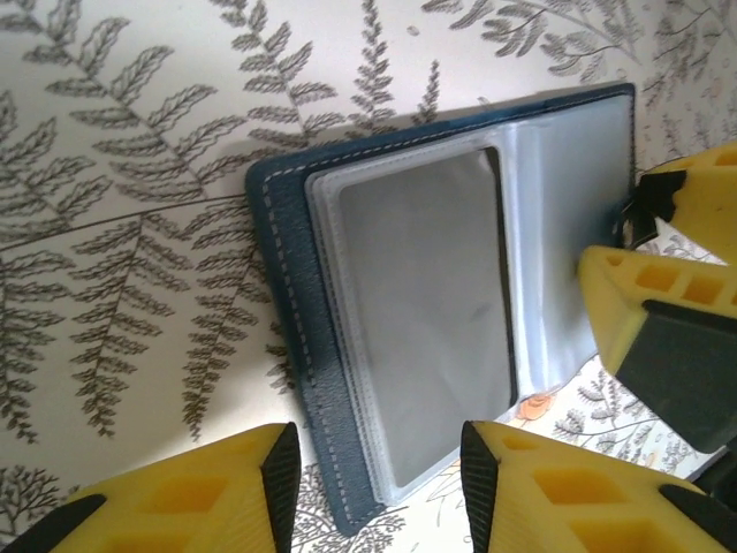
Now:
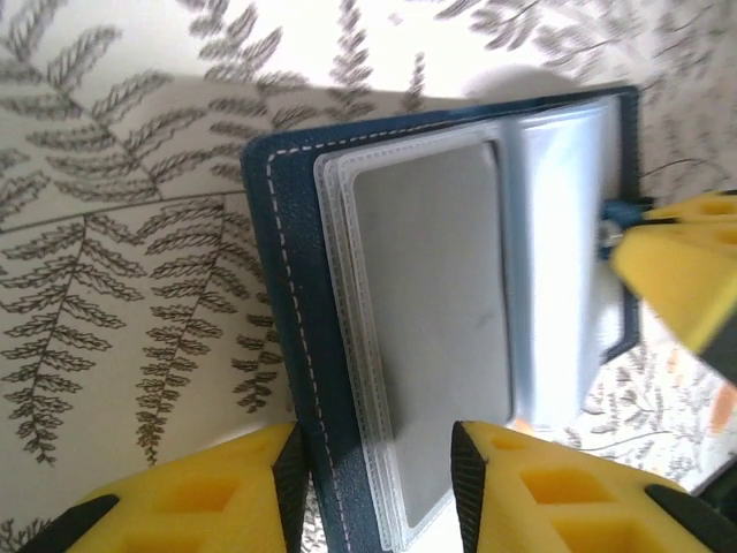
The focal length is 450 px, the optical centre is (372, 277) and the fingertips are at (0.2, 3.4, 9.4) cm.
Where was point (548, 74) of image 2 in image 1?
[553, 78]
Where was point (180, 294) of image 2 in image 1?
[221, 285]
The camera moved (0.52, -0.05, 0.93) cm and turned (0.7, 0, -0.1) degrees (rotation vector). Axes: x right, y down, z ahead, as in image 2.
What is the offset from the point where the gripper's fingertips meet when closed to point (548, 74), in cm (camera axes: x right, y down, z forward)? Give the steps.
Same point in image 1: (553, 78)
Lens distortion: small
Without the rotation = (553, 78) rotated by (-0.7, 0, 0.1) degrees = (552, 85)
Shift in y = 85 - 74 = 11 px
Pixels from centre = 85 - 277 = -192 px
Depth = (focal length * move down - pixels from centre * move ahead) / shift = (450 * (-0.05) - (-192) * 0.93) / 11 = (-22.5 - (-178.56)) / 11 = 156.06 / 11 = 14.2 cm
Right of the camera = (x - centre x) * depth / focal length = (548 - 372) * 14.2 / 450 = 5.6 cm
Down from the camera = (y - centre y) * depth / focal length = (74 - 277) * 14.2 / 450 = -6.4 cm
Offset = (right, down, depth) - fingertips = (5.6, -6.4, 14.2) - (0.2, 3.4, 9.4) = (5.4, -9.8, 4.8) cm
If I closed now, would that point be between the fingertips? no
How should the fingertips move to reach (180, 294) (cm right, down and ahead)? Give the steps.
Same point in image 1: (221, 285)
Lens distortion: small
Without the rotation = (221, 285) rotated by (-0.7, 0, 0.1) degrees = (221, 290)
Shift in x = 221 - 180 = 41 px
Pixels from centre = 221 - 372 = -151 px
Depth = (focal length * move right - pixels from centre * move ahead) / shift = (450 * 0.52 - (-151) * 0.93) / 41 = (234 - (-140.43)) / 41 = 374.43 / 41 = 9.1 cm
Right of the camera = (x - centre x) * depth / focal length = (180 - 372) * 9.1 / 450 = -3.9 cm
Down from the camera = (y - centre y) * depth / focal length = (294 - 277) * 9.1 / 450 = 0.3 cm
Offset = (right, down, depth) - fingertips = (-3.9, 0.3, 9.1) - (0.2, 3.4, 9.4) = (-4.1, -3.1, -0.3) cm
If I closed now, would that point be between the fingertips? no
